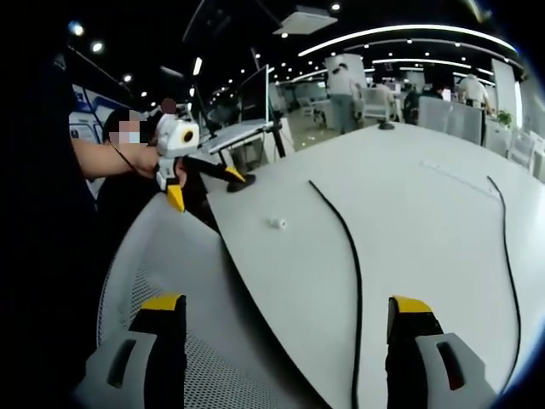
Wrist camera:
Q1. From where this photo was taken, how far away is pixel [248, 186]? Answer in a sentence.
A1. Pixel [248, 186] has a depth from the camera of 56 cm.

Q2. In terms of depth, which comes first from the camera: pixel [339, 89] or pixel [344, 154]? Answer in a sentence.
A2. Of pixel [344, 154] and pixel [339, 89], the one nearer the lens is pixel [344, 154].

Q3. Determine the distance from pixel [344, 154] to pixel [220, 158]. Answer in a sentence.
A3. distance from pixel [344, 154] to pixel [220, 158] is roughly 127 cm

